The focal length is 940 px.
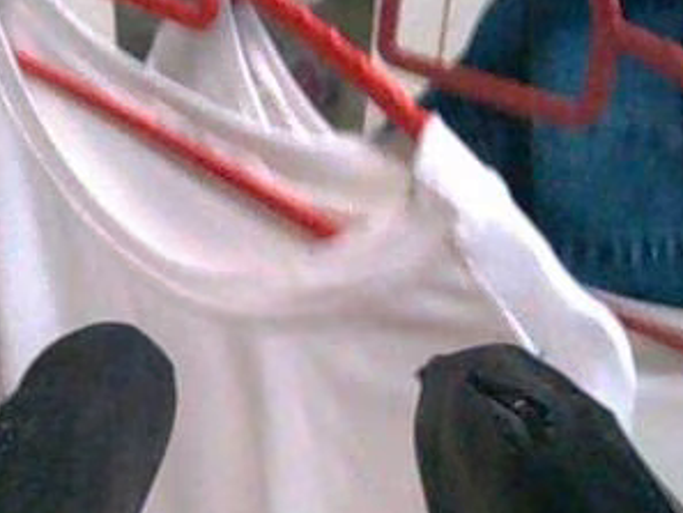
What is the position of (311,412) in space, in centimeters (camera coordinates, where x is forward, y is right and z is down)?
(31.0, -1.1, 5.2)

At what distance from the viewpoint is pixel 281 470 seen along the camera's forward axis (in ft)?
1.08

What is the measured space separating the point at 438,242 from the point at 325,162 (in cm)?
5.1

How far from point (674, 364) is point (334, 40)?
0.496ft

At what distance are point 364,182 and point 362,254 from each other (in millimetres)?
20

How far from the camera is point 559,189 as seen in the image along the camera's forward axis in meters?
0.37

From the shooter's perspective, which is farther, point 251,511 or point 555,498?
point 251,511

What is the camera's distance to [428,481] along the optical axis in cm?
9.8

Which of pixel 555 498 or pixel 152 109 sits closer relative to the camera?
pixel 555 498

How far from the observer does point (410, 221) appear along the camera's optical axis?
249 mm

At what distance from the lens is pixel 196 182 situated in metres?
0.32

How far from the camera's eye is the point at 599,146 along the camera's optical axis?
1.199 ft

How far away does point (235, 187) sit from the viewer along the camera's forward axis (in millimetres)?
302

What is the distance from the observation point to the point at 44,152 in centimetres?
35.4

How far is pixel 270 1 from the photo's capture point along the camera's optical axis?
0.834 feet

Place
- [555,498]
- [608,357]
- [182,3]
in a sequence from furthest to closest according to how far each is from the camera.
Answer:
1. [182,3]
2. [608,357]
3. [555,498]

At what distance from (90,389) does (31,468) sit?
0.01 meters

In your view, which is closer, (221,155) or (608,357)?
(608,357)

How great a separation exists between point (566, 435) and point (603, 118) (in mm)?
305

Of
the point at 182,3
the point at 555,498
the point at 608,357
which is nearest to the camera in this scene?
the point at 555,498

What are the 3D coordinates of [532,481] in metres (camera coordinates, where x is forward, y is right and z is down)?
(0.076, 0.015, 0.018)

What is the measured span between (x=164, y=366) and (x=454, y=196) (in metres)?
0.14

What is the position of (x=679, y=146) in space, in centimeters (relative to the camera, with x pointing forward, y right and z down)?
(35.1, 11.7, -3.8)
